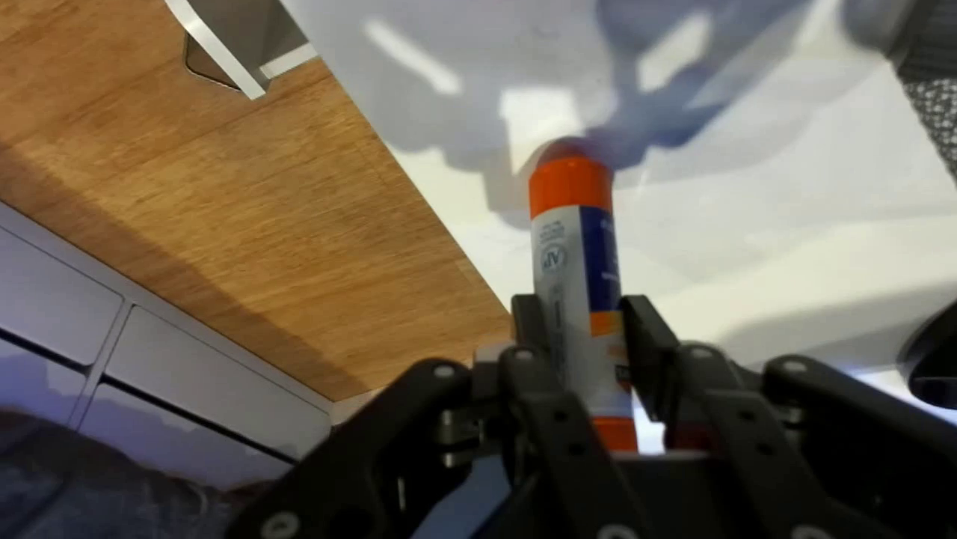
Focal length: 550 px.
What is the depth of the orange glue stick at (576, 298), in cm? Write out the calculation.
Physical size ≈ 2.4 cm
Endpoints: (540, 302), (621, 295)
Size in the image = √((621 − 540)² + (302 − 295)²) = 81 px
Distance = focal length × physical size ÷ size in the image = 550 × 2.4 ÷ 81 = 16.3 cm
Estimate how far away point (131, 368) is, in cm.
131.9
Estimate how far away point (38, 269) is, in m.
1.194
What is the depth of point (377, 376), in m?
1.813
